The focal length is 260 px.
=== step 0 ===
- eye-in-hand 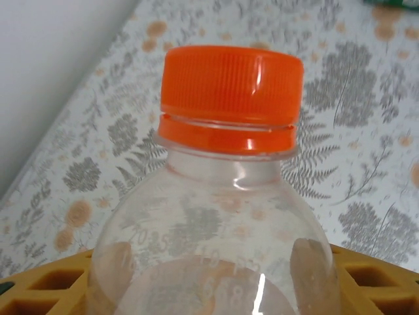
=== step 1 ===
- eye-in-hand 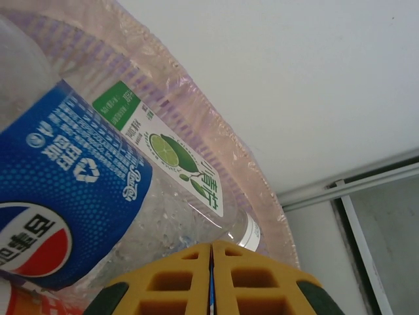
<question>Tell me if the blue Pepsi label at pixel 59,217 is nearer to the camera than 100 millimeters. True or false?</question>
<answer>True</answer>
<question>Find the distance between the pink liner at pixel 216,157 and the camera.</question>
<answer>Approximately 198 millimeters</answer>
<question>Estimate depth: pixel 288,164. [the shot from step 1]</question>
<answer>Approximately 749 millimeters</answer>
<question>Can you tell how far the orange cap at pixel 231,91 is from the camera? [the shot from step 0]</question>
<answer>Approximately 64 millimeters</answer>
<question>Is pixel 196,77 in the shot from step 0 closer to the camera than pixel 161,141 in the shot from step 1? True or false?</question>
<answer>True</answer>
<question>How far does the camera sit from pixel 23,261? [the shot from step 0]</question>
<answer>Approximately 371 millimeters</answer>
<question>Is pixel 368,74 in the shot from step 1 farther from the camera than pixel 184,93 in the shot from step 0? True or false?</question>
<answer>True</answer>
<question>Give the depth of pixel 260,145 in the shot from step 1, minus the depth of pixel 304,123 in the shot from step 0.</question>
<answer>250 millimeters</answer>
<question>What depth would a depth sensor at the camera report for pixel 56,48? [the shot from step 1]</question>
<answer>Approximately 131 millimeters</answer>
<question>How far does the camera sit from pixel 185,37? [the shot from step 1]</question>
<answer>Approximately 340 millimeters</answer>
